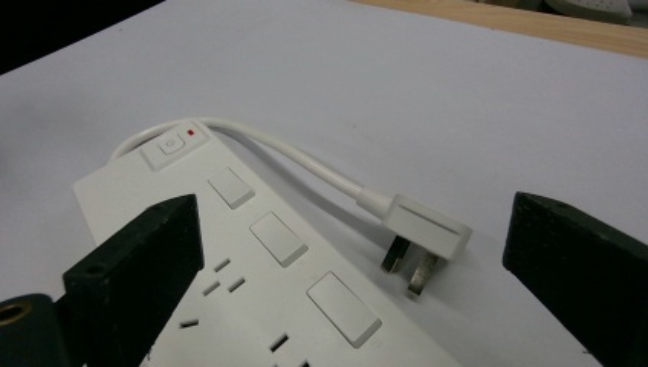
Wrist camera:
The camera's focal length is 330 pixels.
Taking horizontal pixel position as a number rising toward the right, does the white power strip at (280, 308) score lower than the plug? Yes.
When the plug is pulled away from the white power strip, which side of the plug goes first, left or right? Right.
